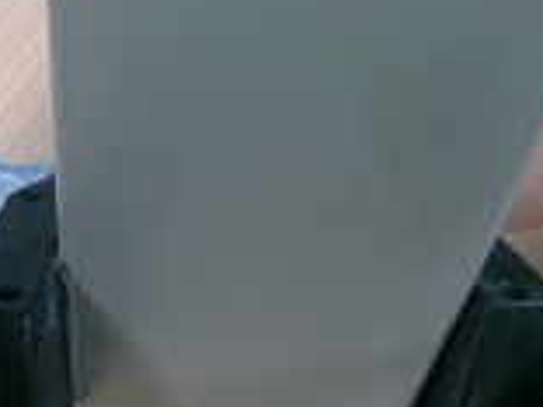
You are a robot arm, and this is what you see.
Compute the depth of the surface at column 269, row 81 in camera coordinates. The surface at column 269, row 81 is at a depth of 0.065 m.
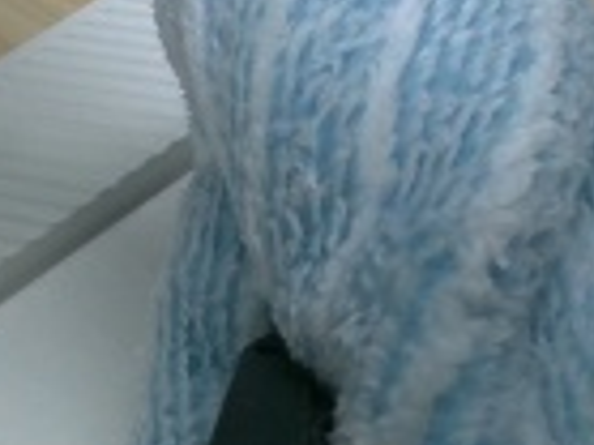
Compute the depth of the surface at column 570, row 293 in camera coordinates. The surface at column 570, row 293 is at a depth of 0.075 m.
